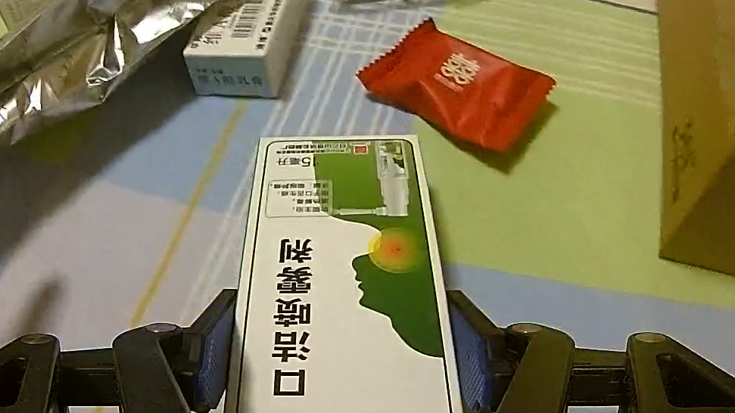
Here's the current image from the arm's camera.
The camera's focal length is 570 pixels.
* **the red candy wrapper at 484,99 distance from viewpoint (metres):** 0.222
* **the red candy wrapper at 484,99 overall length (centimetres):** 6.8
